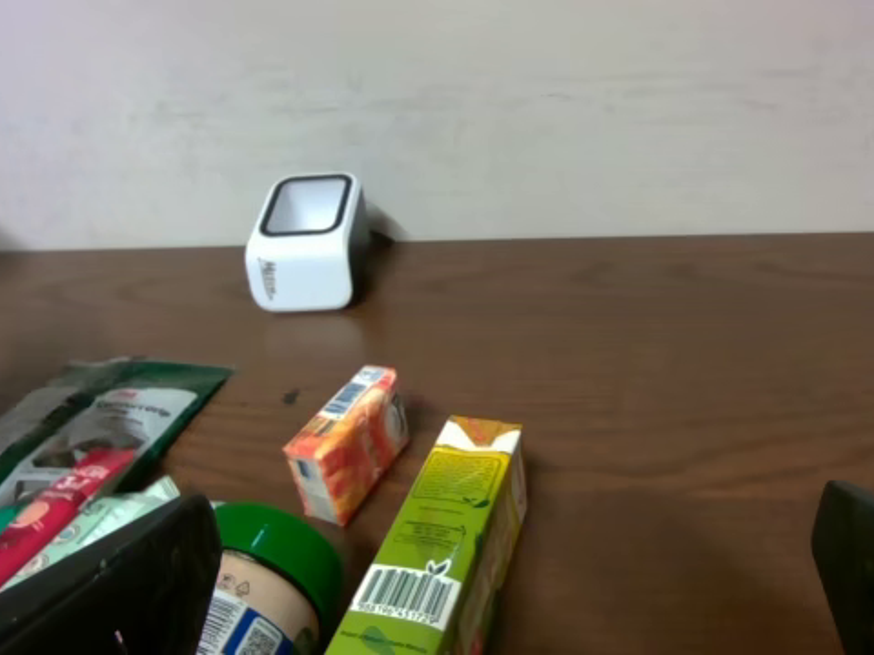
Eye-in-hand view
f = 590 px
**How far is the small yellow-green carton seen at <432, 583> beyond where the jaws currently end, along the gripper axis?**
0.081 m

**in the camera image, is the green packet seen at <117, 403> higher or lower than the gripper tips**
higher

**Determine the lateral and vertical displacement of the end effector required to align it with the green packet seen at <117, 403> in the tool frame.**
left: 0.258 m; down: 0.137 m

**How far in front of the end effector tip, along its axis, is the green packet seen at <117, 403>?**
0.257 m

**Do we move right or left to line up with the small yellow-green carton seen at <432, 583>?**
left

